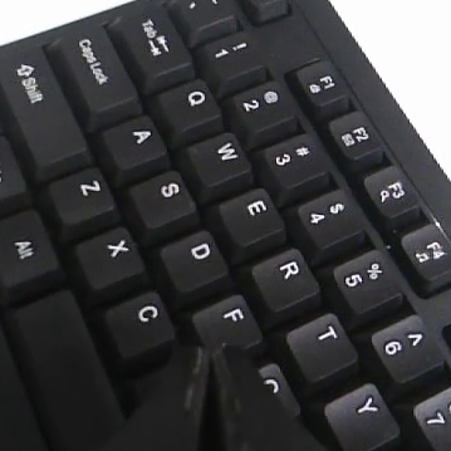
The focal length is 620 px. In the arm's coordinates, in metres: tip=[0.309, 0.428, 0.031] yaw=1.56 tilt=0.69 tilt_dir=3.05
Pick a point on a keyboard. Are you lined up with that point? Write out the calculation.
Keyboard: at (70, 93)
Spot straight below the gripper: (199, 431)
Offset right in the image ~ -0.037 m
Offset up in the image ~ 0.092 m
Image right, in the arm's axes = (cos(yaw), sin(yaw)) = (cos(1.56), sin(1.56)) = (0.011, 1.000)
Image up, in the arm's axes = (-sin(yaw), cos(yaw)) = (-1.000, 0.011)
Move = offset right * image right + offset up * image up = -0.037 * (0.011, 1.000) + 0.092 * (-1.000, 0.011) = (-0.092, -0.036) m
Goal = tip + move = (0.309, 0.428) + (-0.092, -0.036) = (0.217, 0.392) m
Length of the move = sqrt((-0.092)**2 + (-0.036)**2) = 0.099 m
Lined up (within 0.02 m)? 0.099 >= 0.02, so no
